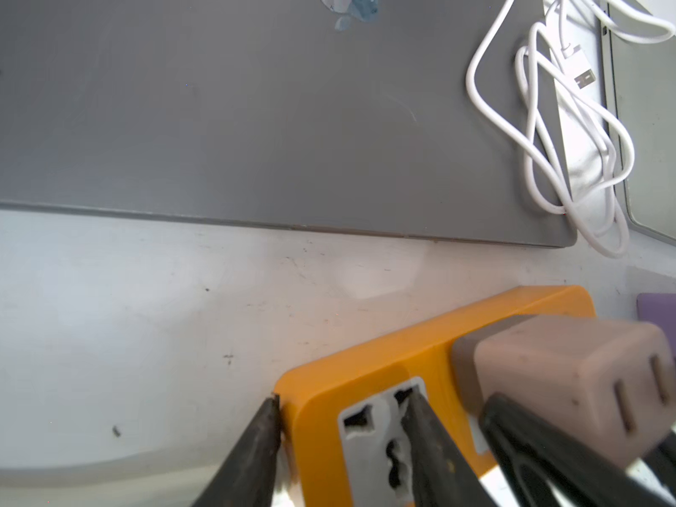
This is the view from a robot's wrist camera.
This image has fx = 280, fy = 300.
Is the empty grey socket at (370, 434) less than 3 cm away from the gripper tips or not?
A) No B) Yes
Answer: B
